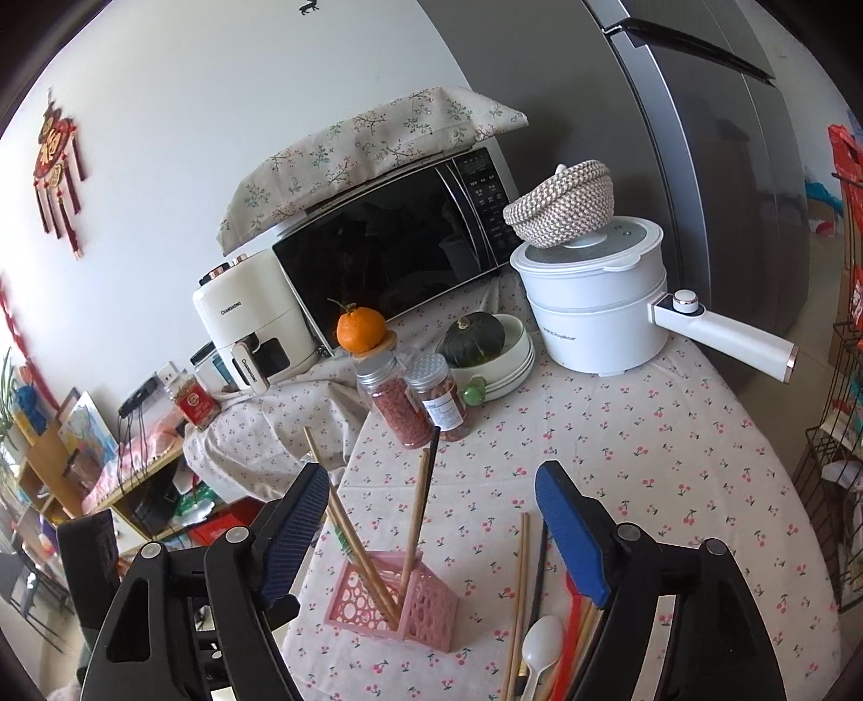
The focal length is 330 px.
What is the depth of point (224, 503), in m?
0.755
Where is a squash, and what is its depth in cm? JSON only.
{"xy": [474, 339], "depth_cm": 48.9}
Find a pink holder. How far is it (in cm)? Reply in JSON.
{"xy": [426, 622], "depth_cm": 21.9}
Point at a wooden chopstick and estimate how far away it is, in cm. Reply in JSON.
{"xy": [367, 570], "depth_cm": 24.7}
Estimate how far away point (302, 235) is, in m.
0.518
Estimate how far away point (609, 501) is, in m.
0.299
